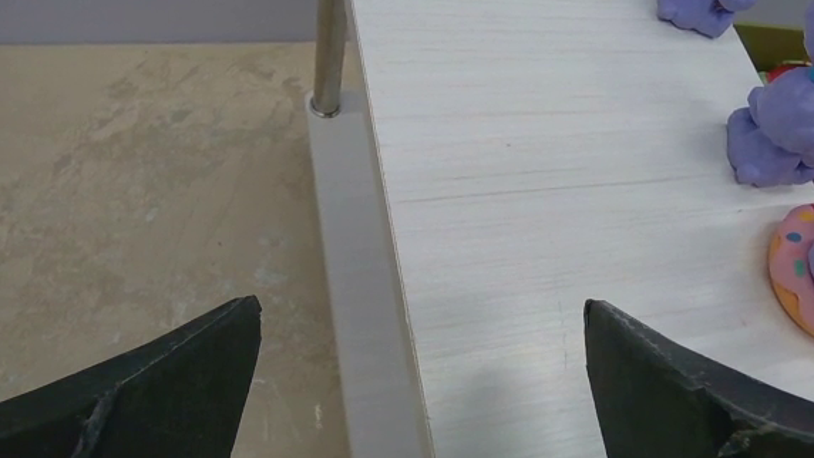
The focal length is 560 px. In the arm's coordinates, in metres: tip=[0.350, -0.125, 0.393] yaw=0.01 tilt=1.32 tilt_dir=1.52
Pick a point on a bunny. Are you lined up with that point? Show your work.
Bunny: at (797, 123)
Where the gripper would land, going straight down: (399, 343)
Gap right in the image ≈ 0.139 m
Gap up in the image ≈ 0.079 m
Image right, in the arm's axes = (cos(yaw), sin(yaw)) = (cos(0.01), sin(0.01)) = (1.000, 0.010)
Image up, in the arm's axes = (-sin(yaw), cos(yaw)) = (-0.010, 1.000)
Move = gap right · image right + gap up · image up = 0.139 · (1.000, 0.010) + 0.079 · (-0.010, 1.000) = (0.138, 0.080) m
Goal = tip + move = (0.350, -0.125) + (0.138, 0.080) = (0.488, -0.045) m
Distance to move = √(0.138² + 0.080²) = 0.160 m
Lined up (within 0.02 m)? 0.160 ≥ 0.02, so no
